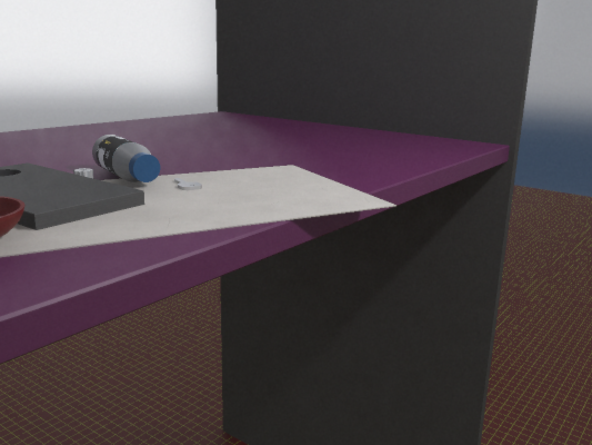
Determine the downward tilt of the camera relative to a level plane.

17°

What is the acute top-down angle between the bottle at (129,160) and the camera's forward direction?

36°

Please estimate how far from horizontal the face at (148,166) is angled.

90°

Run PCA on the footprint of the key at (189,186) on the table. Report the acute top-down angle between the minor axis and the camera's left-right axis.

33°

